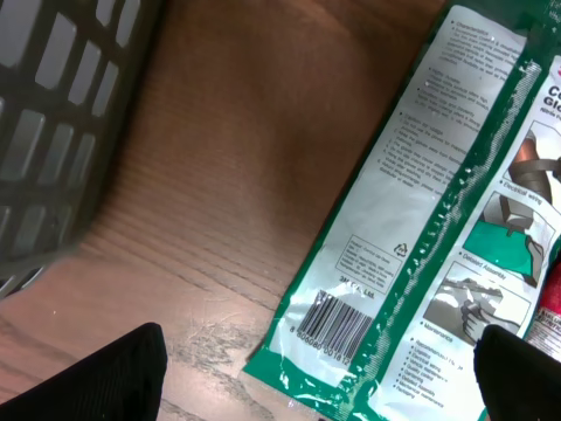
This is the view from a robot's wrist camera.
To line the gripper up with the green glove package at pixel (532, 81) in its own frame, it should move 13 cm right and 5 cm up.
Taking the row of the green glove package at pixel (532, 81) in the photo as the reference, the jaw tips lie below it.
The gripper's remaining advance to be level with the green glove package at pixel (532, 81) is 16 cm.
